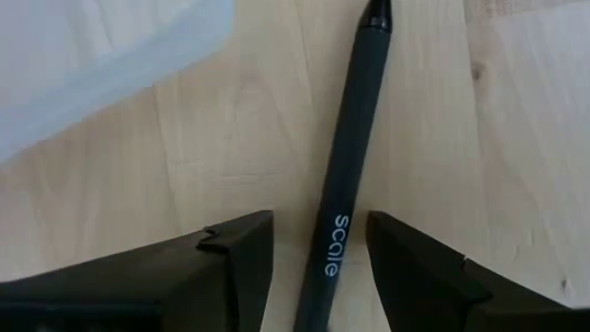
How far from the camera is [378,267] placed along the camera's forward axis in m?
0.096

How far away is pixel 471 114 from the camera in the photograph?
9.9 centimetres

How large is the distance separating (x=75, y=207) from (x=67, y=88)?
34 millimetres

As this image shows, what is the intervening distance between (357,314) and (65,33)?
0.115m

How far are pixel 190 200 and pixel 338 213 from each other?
0.042 m

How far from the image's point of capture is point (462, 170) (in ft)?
0.329

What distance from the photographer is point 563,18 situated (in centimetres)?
9.6

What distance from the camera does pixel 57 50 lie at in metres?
0.095

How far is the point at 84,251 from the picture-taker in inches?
4.05

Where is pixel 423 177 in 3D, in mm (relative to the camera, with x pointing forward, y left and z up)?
(100, -35, -3)

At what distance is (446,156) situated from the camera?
0.100m

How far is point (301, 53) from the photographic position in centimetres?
9.7

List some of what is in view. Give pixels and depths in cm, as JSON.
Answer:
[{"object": "black pen", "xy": [352, 129], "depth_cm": 9.5}]

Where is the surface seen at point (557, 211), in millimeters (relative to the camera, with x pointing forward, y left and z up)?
(101, -73, -13)

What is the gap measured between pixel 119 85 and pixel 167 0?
0.087 ft
